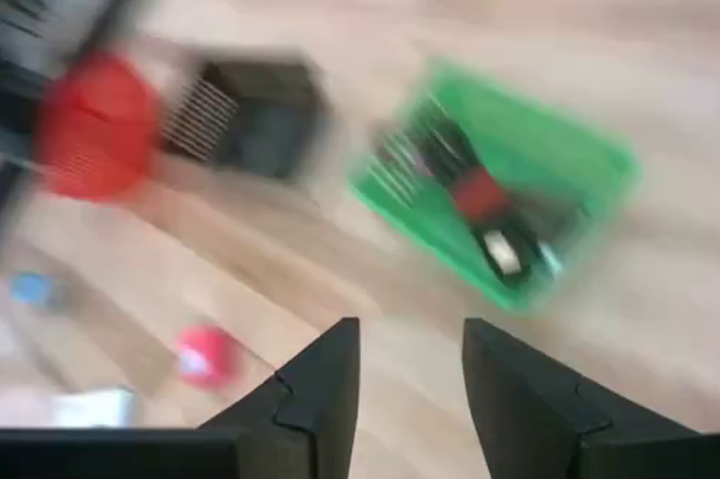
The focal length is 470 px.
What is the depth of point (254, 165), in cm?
45.4
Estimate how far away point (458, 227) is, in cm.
34.1
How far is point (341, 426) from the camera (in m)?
0.077
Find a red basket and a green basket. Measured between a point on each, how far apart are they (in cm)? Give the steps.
Red basket: pixel (98, 126), depth ≈ 58.4 cm
Green basket: pixel (541, 152), depth ≈ 32.3 cm
Offset in the image plane ≈ 46.7 cm
Depth offset = 58.4 - 32.3 = 26.1 cm
Total distance = √(offset in the image plane² + depth offset²) = √(46.7² + 26.1²) = 53.5 cm
